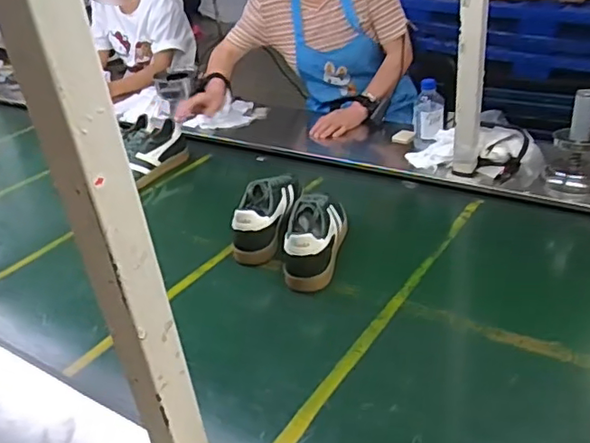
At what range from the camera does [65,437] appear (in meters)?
0.74

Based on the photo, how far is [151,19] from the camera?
2200 mm

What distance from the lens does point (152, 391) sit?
51.5cm

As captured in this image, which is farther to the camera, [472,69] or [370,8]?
[370,8]

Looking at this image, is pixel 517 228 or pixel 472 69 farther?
pixel 517 228

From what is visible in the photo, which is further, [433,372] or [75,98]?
[433,372]

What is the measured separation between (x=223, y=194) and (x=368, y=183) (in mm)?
421

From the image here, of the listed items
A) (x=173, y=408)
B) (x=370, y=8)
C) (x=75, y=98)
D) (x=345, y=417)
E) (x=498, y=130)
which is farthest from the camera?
(x=370, y=8)

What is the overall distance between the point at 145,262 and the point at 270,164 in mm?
1099

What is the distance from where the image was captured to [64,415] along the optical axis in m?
0.78

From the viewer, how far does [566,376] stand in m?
0.81

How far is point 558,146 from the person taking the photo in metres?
1.20

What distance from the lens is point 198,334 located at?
897mm

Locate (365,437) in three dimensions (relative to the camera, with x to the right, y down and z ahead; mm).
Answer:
(91, 278, 733)

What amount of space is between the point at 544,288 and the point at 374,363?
64.8 centimetres

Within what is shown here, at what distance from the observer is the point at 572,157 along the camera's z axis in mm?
1180

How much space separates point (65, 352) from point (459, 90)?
89.9 cm

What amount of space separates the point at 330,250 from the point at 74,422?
0.50m

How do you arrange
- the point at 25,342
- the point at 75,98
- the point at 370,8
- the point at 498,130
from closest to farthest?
1. the point at 75,98
2. the point at 25,342
3. the point at 498,130
4. the point at 370,8

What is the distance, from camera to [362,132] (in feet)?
5.39

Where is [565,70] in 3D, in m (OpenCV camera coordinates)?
(1.050, -0.588, 2.195)

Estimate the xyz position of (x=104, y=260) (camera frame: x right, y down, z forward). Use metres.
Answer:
(-0.145, 0.030, 0.438)

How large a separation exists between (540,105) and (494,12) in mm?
424
